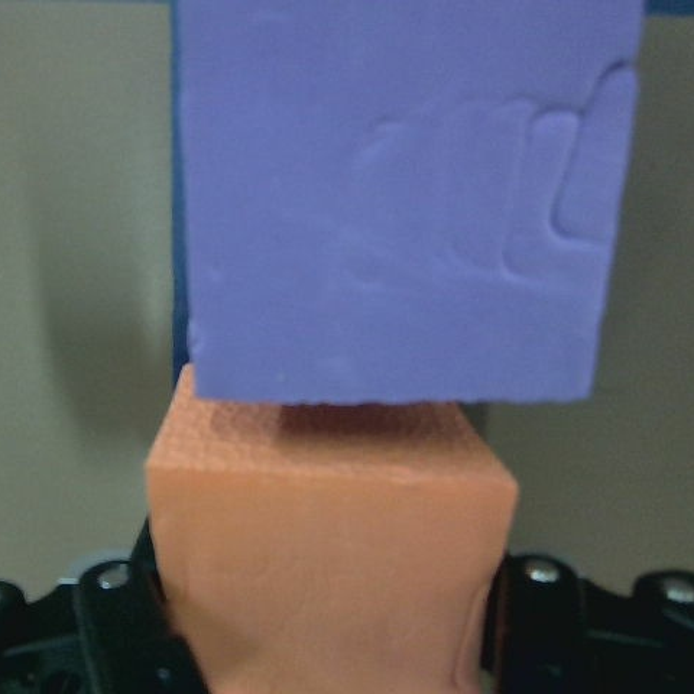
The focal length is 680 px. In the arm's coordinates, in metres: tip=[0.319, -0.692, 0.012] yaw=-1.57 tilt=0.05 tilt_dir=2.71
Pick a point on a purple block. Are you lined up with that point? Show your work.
Purple block: pixel (407, 166)
Where the gripper would land: (307, 508)
Gap right in the image ~ 0.011 m
Gap up in the image ~ 0.078 m
Image right, in the arm's axes = (cos(yaw), sin(yaw)) = (cos(-1.57), sin(-1.57)) = (0.001, -1.000)
Image up, in the arm's axes = (-sin(yaw), cos(yaw)) = (1.000, 0.001)
Move = gap right * image right + gap up * image up = 0.011 * (0.001, -1.000) + 0.078 * (1.000, 0.001) = (0.078, -0.011) m
New position = tip + move = (0.319, -0.692) + (0.078, -0.011) = (0.397, -0.703) m
Length of the move = sqrt(0.078**2 + (-0.011)**2) = 0.079 m
Lined up (within 0.02 m)? 0.079 >= 0.02, so no
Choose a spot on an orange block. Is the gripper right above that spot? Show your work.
Orange block: pixel (328, 538)
Where the gripper would land: (307, 508)
Gap right in the image ~ 0.002 m
Gap up in the image ~ 0.022 m (measured in the arm's xy plane; from this camera angle, the point appears below the landing spot)
Image right, in the arm's axes = (cos(yaw), sin(yaw)) = (cos(-1.57), sin(-1.57)) = (0.001, -1.000)
Image up, in the arm's axes = (-sin(yaw), cos(yaw)) = (1.000, 0.001)
Move = gap right * image right + gap up * image up = 0.002 * (0.001, -1.000) + 0.022 * (1.000, 0.001) = (0.022, -0.002) m
New position = tip + move = (0.319, -0.692) + (0.022, -0.002) = (0.341, -0.694) m
Length of the move = sqrt(0.022**2 + (-0.002)**2) = 0.022 m
Lined up (within 0.02 m)? 0.022 >= 0.02, so no
